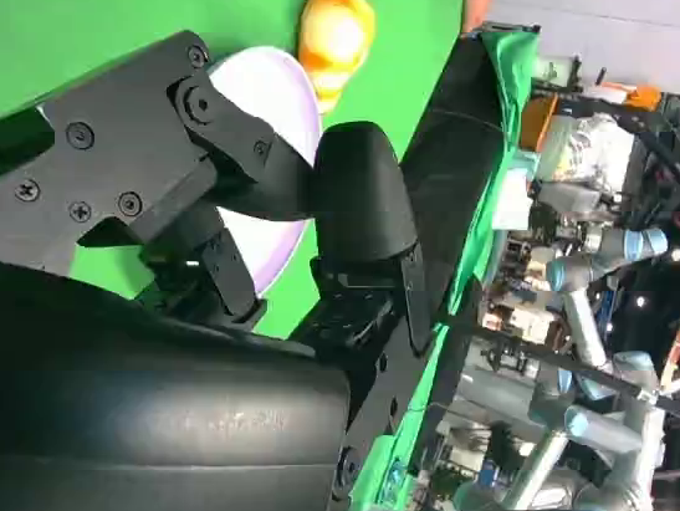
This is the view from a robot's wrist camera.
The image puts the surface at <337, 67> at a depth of 37.3 cm.
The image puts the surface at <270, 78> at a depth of 33.3 cm.
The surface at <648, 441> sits 104.8 cm from the camera.
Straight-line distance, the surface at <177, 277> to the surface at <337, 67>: 29.3 cm.
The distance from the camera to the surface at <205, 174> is 10.0 cm.
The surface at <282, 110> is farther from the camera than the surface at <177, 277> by 23.1 cm.
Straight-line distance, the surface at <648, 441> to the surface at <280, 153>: 124.3 cm.
